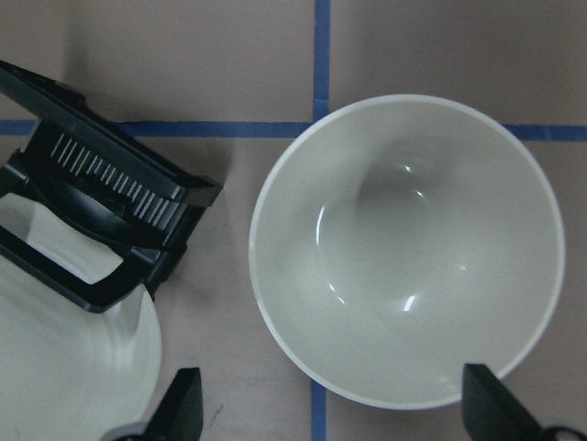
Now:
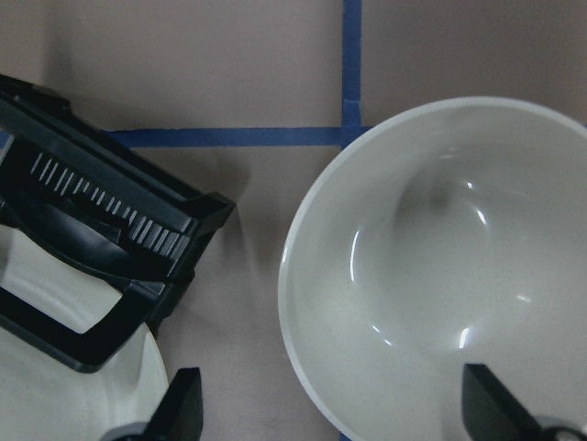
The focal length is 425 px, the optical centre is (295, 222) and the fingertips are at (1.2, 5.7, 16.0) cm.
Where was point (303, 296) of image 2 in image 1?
[275, 264]
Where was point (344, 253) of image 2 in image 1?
[313, 229]
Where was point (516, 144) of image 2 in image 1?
[447, 135]
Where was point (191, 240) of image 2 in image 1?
[183, 213]
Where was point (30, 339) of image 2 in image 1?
[49, 282]
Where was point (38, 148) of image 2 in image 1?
[60, 129]
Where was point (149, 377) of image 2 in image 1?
[146, 327]
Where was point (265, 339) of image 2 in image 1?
[247, 306]
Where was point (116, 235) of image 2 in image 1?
[121, 210]
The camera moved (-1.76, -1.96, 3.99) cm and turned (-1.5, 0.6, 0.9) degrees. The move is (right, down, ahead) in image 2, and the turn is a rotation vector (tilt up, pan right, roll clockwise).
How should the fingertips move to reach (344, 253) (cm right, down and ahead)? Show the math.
Match in image 1: (313, 229)
Lens distortion: small
With the camera's turn undone = (313, 229) rotated by (1.5, -0.6, -0.9) degrees = (309, 218)
Shift in x = 309 - 344 = -35 px
Pixels from centre = 309 - 295 = 14 px
Depth = (focal length · move right - pixels from centre · move ahead) / shift = (425 · (-1.76) - 14 · 3.99) / (-35) = (-748 - 55.86) / (-35) = -803.86 / (-35) = 23.0 cm
Right of the camera = (x - centre x) · depth / focal length = (344 - 295) · 23.0 / 425 = 2.7 cm
Down from the camera = (y - centre y) · depth / focal length = (253 - 222) · 23.0 / 425 = 1.7 cm
Offset = (right, down, depth) - fingertips = (2.7, 1.7, 23.0) - (1.2, 5.7, 16.0) = (1.5, -4.0, 7.0) cm
Between the fingers? no
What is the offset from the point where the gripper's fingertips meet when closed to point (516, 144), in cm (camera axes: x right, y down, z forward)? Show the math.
Match in image 1: (447, 135)
Lens distortion: small
With the camera's turn undone = (447, 135) rotated by (1.5, -0.6, -0.9) degrees = (441, 121)
Shift in x = 441 - 516 = -75 px
Pixels from centre = 441 - 295 = 146 px
Depth = (focal length · move right - pixels from centre · move ahead) / shift = (425 · (-1.76) - 146 · 3.99) / (-75) = (-748 - 582.54) / (-75) = -1330.54 / (-75) = 17.7 cm
Right of the camera = (x - centre x) · depth / focal length = (516 - 295) · 17.7 / 425 = 9.2 cm
Down from the camera = (y - centre y) · depth / focal length = (144 - 222) · 17.7 / 425 = -3.2 cm
Offset = (right, down, depth) - fingertips = (9.2, -3.2, 17.7) - (1.2, 5.7, 16.0) = (8.0, -8.9, 1.7) cm
Between the fingers? no
